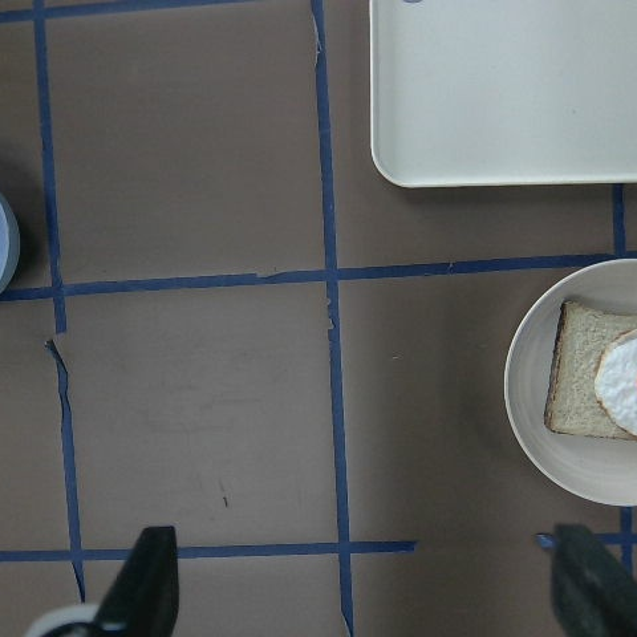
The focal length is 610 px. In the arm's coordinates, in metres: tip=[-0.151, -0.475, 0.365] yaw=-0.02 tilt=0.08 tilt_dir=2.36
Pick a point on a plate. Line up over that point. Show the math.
Plate: pixel (601, 470)
Where the gripper would land: (352, 366)
Error right in the picture ≈ 0.208 m
Error up in the picture ≈ -0.086 m
Picture right, in the arm's axes = (cos(yaw), sin(yaw)) = (cos(-0.02), sin(-0.02)) = (1.000, -0.020)
Picture up, in the arm's axes = (-sin(yaw), cos(yaw)) = (0.020, 1.000)
Move = error right × picture right + error up × picture up = 0.208 × (1.000, -0.020) + (-0.086) × (0.020, 1.000) = (0.206, -0.090) m
Goal = tip + move = (-0.151, -0.475) + (0.206, -0.090) = (0.055, -0.565) m
Length of the move = √(0.206² + (-0.090)²) = 0.225 m
Lined up already (within 0.02 m)? 0.225 ≥ 0.02, so no
